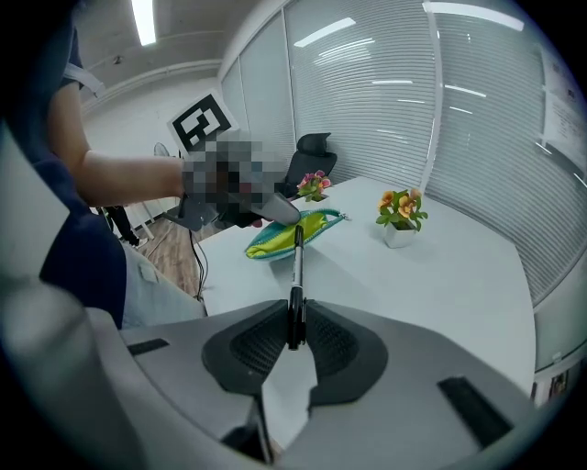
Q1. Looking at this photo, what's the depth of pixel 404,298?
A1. roughly 224 mm

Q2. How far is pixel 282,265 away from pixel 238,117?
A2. roughly 2555 mm

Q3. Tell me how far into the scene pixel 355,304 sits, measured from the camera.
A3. roughly 235 mm

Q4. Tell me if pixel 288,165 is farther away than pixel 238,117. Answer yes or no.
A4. no

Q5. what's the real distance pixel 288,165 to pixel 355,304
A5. roughly 1487 mm

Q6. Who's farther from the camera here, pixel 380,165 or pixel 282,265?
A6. pixel 380,165

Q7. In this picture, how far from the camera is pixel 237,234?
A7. roughly 439 mm

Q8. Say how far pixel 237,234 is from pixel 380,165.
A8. roughly 864 mm

